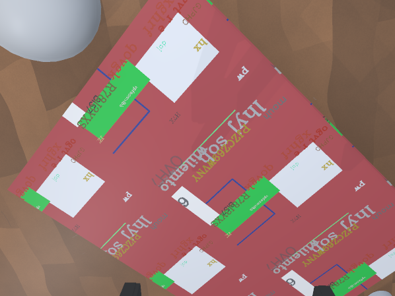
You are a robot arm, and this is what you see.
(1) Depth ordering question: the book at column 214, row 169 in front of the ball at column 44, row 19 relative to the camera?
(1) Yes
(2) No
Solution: 2
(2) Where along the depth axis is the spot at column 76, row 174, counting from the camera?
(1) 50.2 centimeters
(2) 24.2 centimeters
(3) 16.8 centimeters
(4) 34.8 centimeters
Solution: 3
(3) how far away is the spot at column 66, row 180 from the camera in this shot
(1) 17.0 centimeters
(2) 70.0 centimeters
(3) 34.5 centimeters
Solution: 1
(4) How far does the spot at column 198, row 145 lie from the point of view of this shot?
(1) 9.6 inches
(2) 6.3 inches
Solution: 2
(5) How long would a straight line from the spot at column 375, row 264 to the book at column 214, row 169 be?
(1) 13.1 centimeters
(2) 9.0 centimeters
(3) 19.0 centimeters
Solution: 1
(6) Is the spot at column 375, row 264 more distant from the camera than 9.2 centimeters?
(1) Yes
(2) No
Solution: 1
